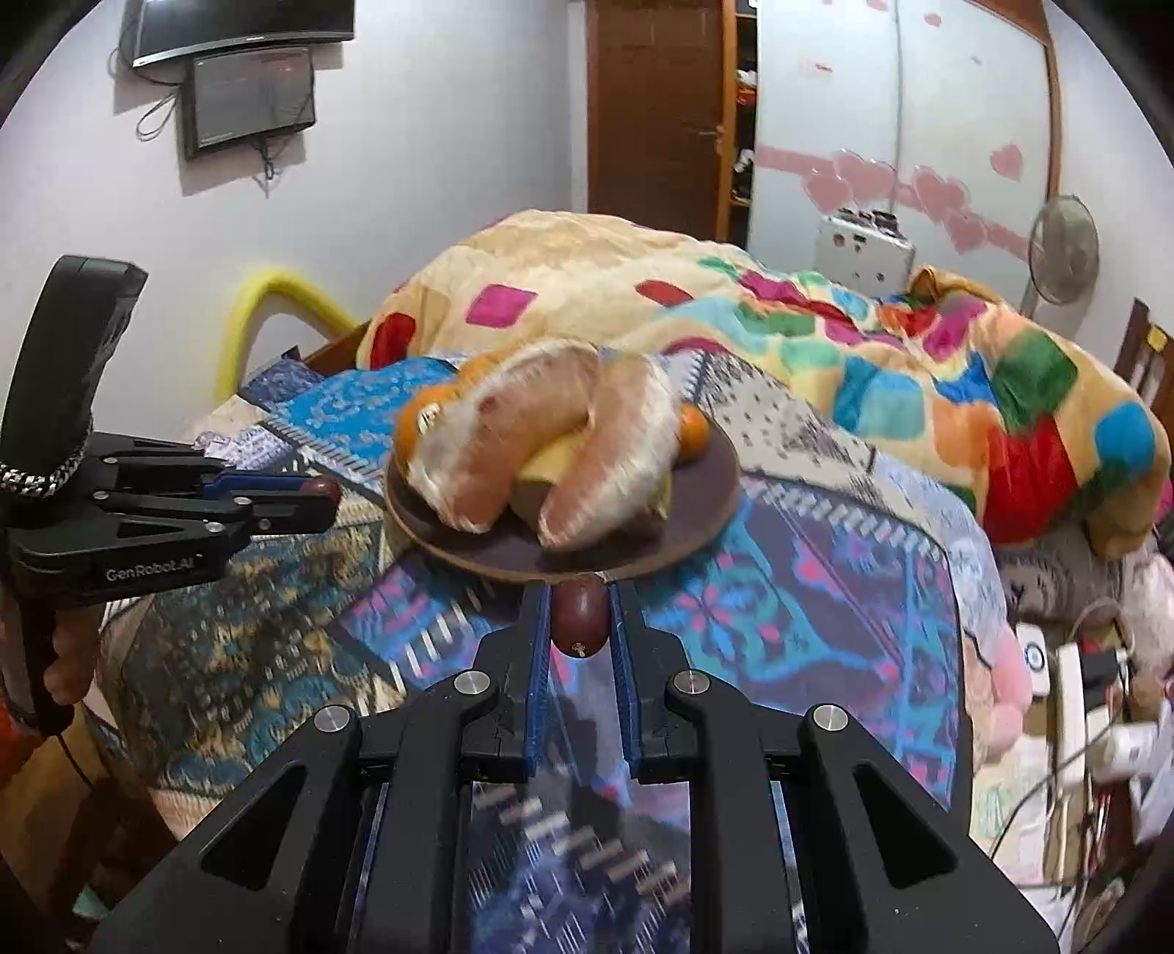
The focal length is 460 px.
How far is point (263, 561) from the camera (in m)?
0.205
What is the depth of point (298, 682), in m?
0.152
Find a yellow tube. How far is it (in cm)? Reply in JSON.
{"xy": [275, 279], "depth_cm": 96.5}
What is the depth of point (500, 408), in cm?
18.3
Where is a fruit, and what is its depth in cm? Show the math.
Location: (695, 425)
Edge pixels: (691, 460), (696, 406)
Span in pixels = sqrt((696 - 691)**2 + (460 - 406)**2) = 54 px
Real span ~ 3.1 cm
Depth = focal length * real span / span in pixels = 460 * 3.1 / 54 = 26.4 cm
